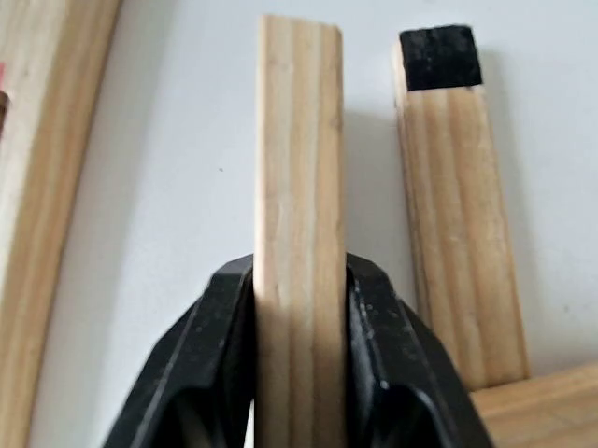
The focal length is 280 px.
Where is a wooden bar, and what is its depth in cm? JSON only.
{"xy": [300, 228], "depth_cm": 6.9}
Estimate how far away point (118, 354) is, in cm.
11.0
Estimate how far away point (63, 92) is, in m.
0.114
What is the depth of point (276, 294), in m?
0.066
